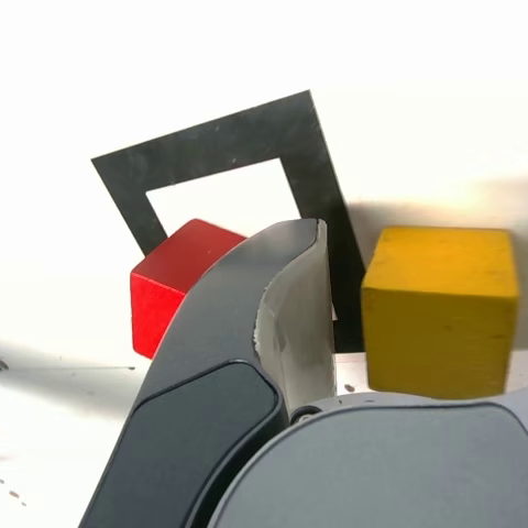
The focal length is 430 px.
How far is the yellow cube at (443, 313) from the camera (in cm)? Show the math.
Real span ~ 3.9 cm
Endpoints: (362, 310), (517, 316)
Span in pixels = sqrt((517 - 362)**2 + (316 - 310)**2) = 155 px
Depth = focal length * real span / span in pixels = 430 * 3.9 / 155 = 10.8 cm
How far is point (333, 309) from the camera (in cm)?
17.5
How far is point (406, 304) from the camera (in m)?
0.114
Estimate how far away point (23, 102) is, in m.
0.165
